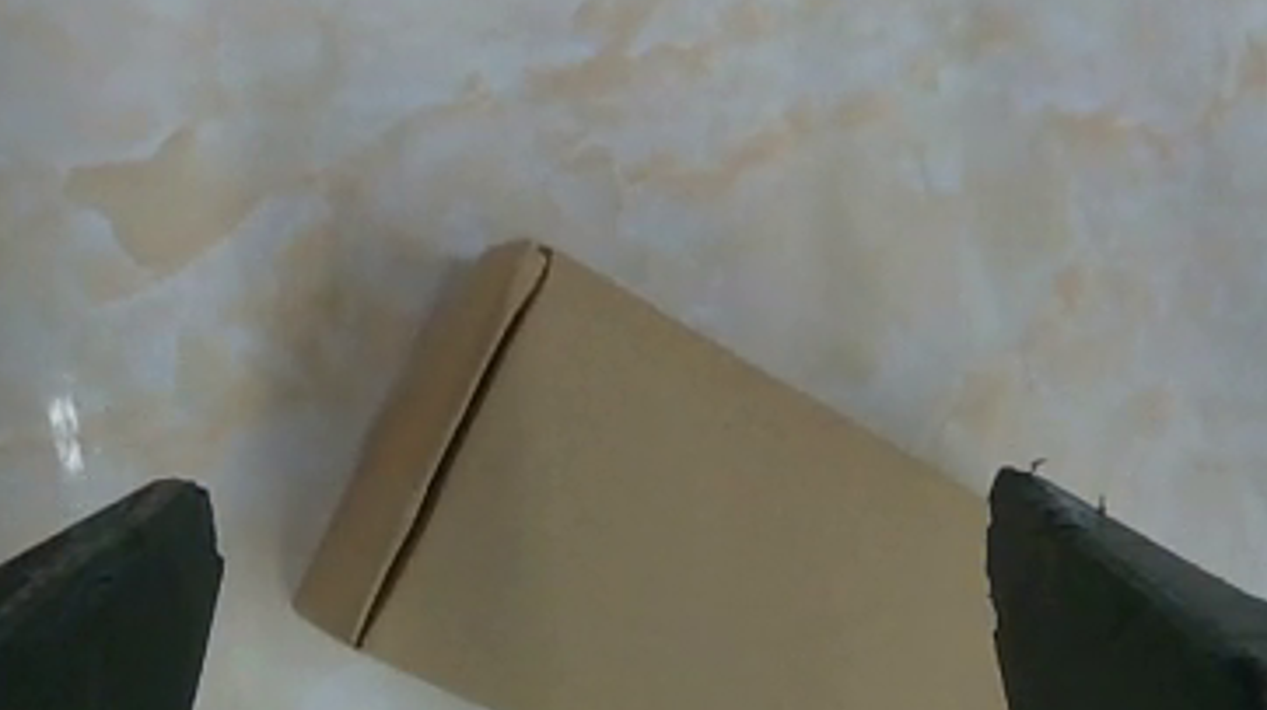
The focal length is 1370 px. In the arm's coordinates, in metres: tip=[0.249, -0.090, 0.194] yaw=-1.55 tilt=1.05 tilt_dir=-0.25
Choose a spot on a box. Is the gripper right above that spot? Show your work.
Box: at (603, 529)
Spot straight below the gripper: (279, 510)
Gap right in the picture ~ 0.059 m
Gap up in the picture ~ -0.004 m
Picture right, in the arm's axes = (cos(yaw), sin(yaw)) = (cos(-1.55), sin(-1.55)) = (0.021, -1.000)
Picture up, in the arm's axes = (-sin(yaw), cos(yaw)) = (1.000, 0.021)
Move = gap right * picture right + gap up * picture up = 0.059 * (0.021, -1.000) + (-0.004) * (1.000, 0.021) = (-0.003, -0.059) m
Target = tip + move = (0.249, -0.090) + (-0.003, -0.059) = (0.246, -0.149) m
Length of the move = sqrt((-0.003)**2 + (-0.059)**2) = 0.059 m
Lined up (within 0.02 m)? 0.059 >= 0.02, so no
